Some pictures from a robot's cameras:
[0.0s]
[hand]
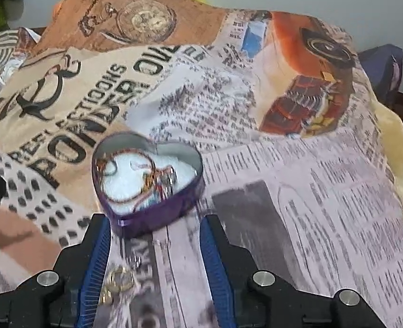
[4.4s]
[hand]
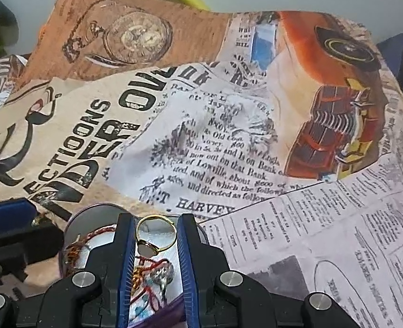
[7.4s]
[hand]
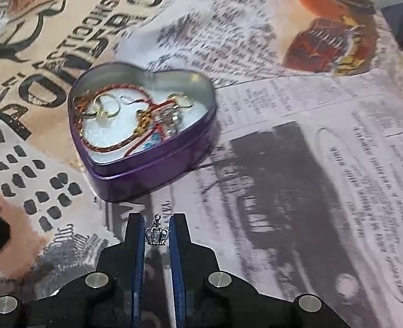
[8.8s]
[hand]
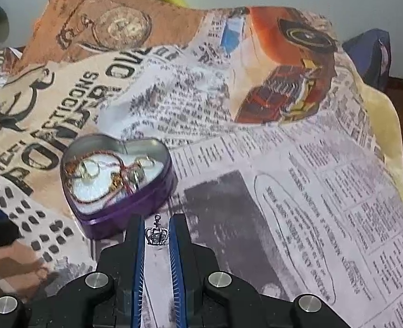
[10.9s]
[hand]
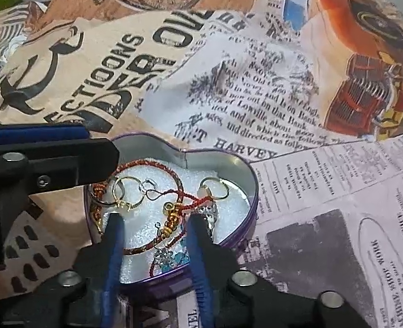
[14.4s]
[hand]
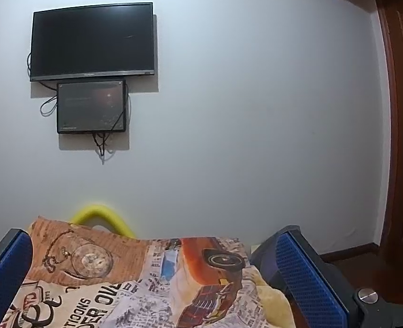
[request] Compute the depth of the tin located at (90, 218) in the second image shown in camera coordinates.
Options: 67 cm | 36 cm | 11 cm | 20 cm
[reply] 20 cm
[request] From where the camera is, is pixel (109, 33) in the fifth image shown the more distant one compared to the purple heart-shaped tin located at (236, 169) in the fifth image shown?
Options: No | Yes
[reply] Yes
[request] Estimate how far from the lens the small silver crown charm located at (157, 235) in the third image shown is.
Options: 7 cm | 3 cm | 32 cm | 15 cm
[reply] 15 cm
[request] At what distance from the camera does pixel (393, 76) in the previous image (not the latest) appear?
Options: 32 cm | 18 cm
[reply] 32 cm
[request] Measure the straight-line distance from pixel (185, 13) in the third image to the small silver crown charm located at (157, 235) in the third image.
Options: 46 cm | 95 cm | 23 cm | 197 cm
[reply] 23 cm
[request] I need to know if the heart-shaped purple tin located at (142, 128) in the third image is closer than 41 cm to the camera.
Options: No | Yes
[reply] Yes
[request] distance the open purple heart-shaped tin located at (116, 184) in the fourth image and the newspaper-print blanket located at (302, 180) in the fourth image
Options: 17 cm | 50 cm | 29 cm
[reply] 17 cm
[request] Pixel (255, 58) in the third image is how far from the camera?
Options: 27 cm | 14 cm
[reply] 27 cm
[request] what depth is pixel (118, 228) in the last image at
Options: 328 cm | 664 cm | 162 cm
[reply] 162 cm
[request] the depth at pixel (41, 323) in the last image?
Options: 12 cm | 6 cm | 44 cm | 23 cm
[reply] 44 cm
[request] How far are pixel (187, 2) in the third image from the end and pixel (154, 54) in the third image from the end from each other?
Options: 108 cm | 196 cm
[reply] 108 cm
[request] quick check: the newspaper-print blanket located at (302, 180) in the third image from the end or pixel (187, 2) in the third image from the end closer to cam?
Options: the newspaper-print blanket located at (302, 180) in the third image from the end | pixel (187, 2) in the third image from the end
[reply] the newspaper-print blanket located at (302, 180) in the third image from the end
